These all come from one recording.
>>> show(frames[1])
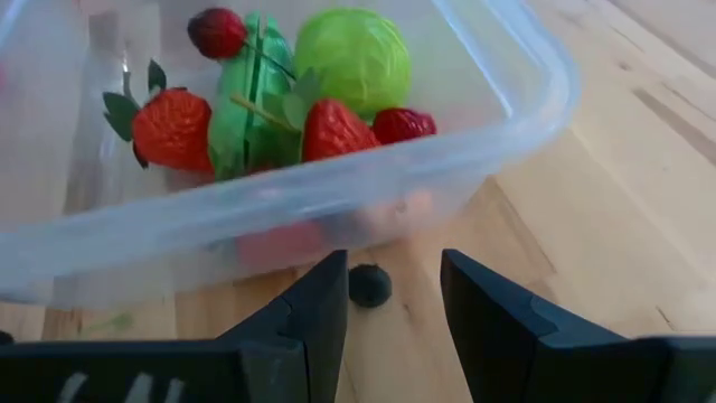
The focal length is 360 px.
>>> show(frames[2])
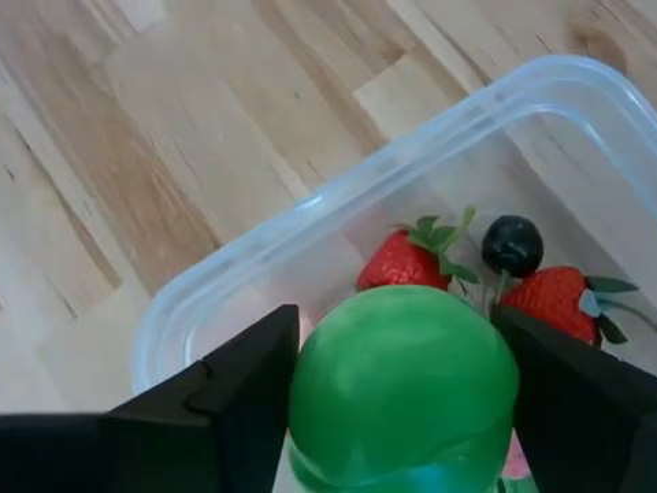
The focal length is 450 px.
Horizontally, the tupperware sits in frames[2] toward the right.
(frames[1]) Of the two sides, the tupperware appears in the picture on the left.
